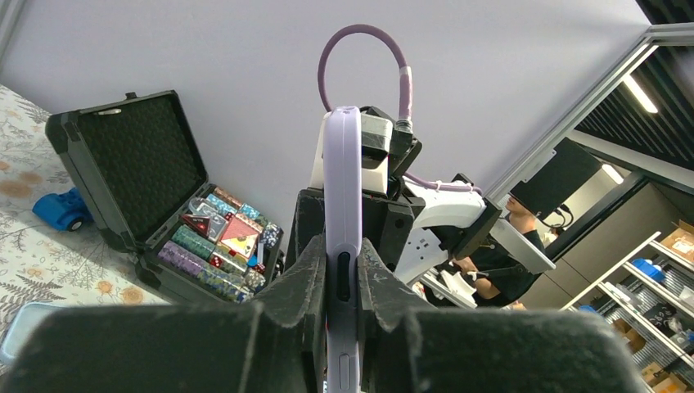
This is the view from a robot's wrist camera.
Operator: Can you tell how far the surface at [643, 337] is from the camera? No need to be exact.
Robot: 3.3 m
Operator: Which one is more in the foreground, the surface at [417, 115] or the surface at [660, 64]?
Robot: the surface at [417, 115]
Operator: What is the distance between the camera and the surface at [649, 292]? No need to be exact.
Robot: 3.4 m
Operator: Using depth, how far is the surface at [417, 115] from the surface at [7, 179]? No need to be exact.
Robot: 0.8 m
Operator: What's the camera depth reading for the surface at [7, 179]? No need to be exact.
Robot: 0.5 m
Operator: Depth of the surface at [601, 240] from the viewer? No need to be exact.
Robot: 4.0 m
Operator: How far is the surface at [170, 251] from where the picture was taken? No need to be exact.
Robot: 0.5 m
